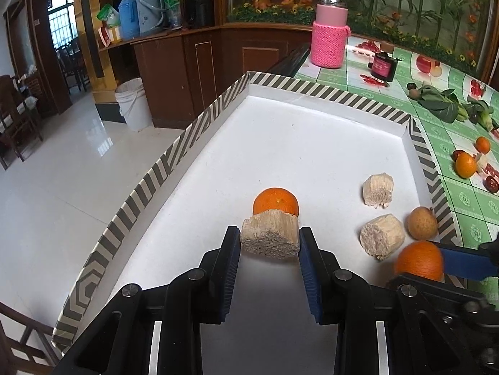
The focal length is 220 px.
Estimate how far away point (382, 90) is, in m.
0.38
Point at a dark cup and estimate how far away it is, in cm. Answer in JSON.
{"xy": [383, 66], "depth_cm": 40.0}
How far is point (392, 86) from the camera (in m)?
0.40
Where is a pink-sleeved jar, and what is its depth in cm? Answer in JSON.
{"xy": [329, 38], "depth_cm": 38.3}
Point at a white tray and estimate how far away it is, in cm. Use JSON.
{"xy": [307, 147], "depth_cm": 21.9}
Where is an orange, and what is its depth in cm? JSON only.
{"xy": [276, 200], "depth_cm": 14.2}
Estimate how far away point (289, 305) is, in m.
0.12
